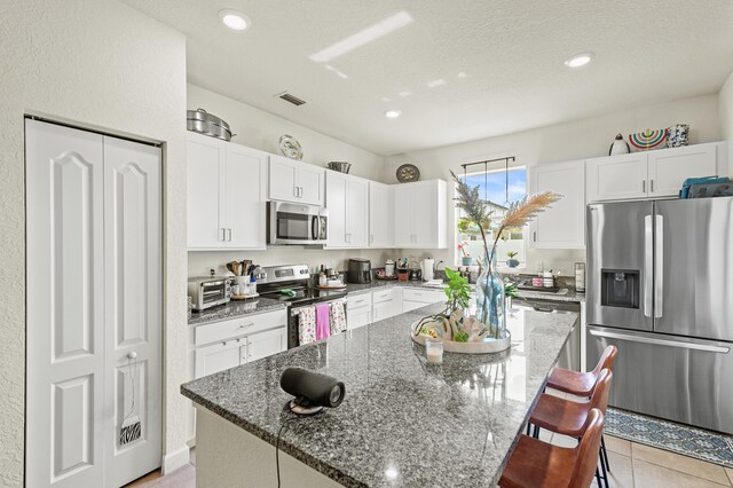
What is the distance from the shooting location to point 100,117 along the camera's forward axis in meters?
1.89

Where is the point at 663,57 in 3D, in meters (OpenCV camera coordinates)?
(2.19, -1.37, 2.54)

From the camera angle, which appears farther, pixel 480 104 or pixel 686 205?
pixel 480 104

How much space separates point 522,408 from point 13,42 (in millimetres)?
2635

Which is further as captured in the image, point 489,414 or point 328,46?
point 328,46

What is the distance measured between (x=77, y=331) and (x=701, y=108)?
17.0 feet

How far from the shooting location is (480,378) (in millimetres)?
1290

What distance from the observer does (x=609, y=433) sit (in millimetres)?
2641

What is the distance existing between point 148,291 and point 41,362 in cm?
57

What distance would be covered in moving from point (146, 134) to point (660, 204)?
377 centimetres

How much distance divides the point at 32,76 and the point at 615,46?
344 cm

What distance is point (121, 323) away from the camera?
2018 millimetres

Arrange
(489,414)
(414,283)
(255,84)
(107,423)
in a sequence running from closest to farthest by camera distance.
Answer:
(489,414) < (107,423) < (255,84) < (414,283)

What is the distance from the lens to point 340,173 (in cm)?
412

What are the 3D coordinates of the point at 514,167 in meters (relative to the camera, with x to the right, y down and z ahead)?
(1.85, -0.95, 4.32)

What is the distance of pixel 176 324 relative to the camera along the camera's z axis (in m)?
2.21

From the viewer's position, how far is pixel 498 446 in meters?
0.86

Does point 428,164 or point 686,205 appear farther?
point 428,164

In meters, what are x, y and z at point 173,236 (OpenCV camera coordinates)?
(-1.23, -0.05, 2.21)

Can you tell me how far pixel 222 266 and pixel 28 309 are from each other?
159cm

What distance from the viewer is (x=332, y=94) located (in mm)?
3166

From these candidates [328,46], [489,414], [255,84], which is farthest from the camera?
[255,84]

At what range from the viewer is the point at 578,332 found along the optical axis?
325 centimetres
